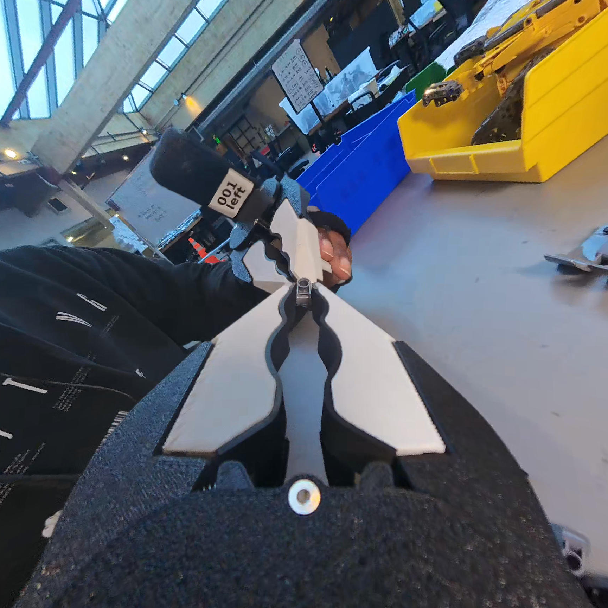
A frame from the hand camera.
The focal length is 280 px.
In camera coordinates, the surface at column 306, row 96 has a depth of 2.022 meters.
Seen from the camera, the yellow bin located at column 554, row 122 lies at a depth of 0.253 meters.
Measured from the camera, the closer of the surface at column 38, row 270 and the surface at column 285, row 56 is the surface at column 38, row 270.
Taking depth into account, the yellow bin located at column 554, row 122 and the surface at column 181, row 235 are 3.389 meters apart.
